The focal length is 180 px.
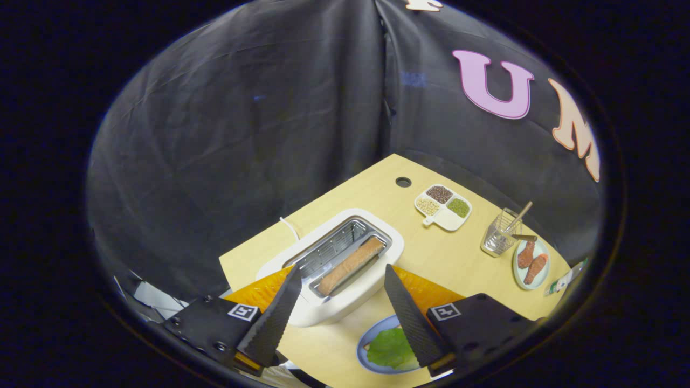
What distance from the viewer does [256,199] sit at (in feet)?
2.030

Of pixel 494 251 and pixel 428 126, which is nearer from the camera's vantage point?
pixel 494 251

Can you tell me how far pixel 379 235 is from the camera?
0.819ft

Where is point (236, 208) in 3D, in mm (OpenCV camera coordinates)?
(-436, 35, 584)

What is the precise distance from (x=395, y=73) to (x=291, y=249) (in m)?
0.803

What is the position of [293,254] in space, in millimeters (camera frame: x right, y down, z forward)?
(-79, 85, 229)

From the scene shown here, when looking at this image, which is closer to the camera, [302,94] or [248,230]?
[302,94]

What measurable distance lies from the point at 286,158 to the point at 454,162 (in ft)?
2.226

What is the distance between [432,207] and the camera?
1.524 feet

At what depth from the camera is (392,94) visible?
61.9 cm

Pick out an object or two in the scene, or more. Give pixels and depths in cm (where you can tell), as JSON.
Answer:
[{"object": "orange mat", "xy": [259, 291], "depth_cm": 8.9}, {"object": "white toaster", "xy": [345, 280]}, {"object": "blue plate", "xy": [363, 351]}]

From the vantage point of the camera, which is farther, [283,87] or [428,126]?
[428,126]

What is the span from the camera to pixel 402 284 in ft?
0.346

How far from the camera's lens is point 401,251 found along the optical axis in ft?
0.735

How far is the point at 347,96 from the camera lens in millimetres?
586

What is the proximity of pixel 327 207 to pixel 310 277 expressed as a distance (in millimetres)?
325

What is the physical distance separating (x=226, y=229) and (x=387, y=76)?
1.005 m

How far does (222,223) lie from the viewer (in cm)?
56.9
